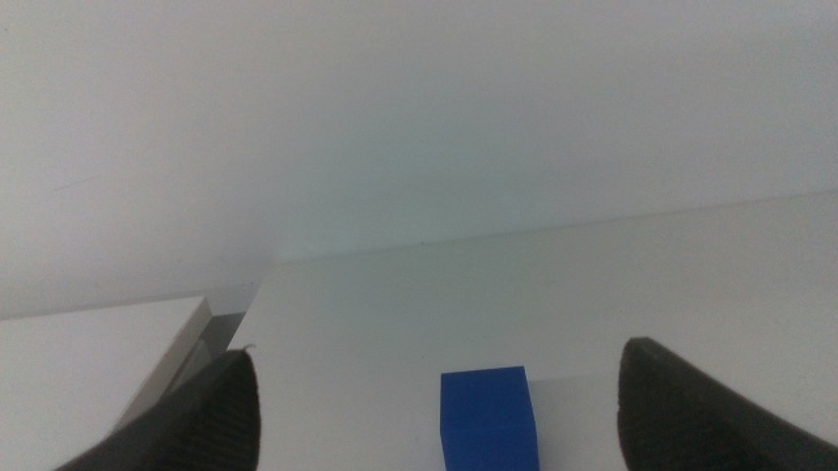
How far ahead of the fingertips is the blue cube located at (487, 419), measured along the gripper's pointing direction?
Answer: The blue cube located at (487, 419): 15.7 cm.
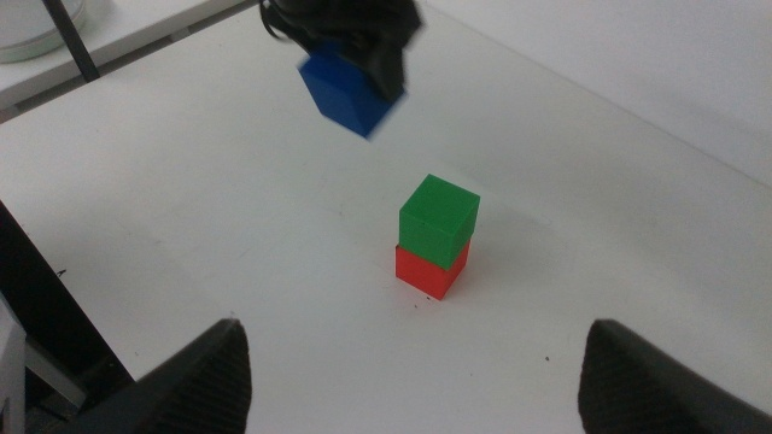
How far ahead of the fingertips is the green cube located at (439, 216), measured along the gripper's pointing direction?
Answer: The green cube located at (439, 216): 31.3 cm.
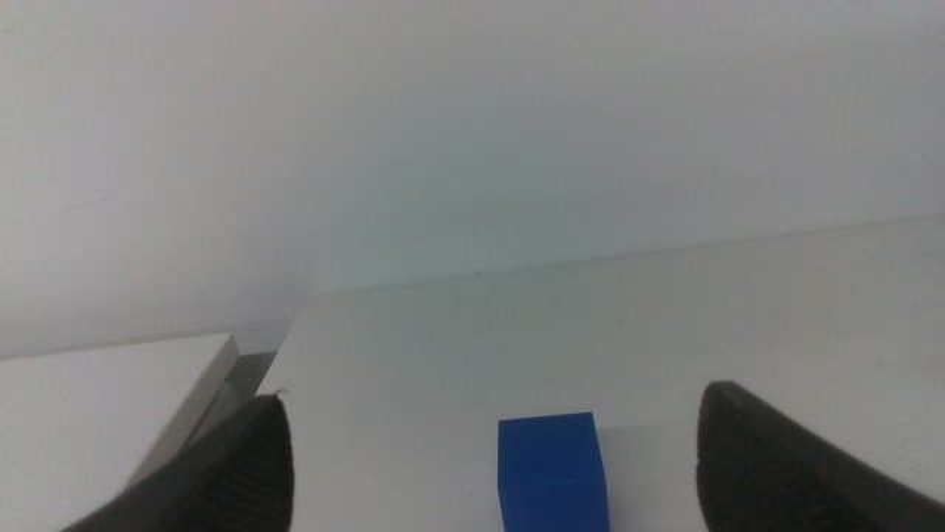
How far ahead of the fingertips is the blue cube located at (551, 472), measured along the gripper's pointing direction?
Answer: The blue cube located at (551, 472): 15.8 cm.
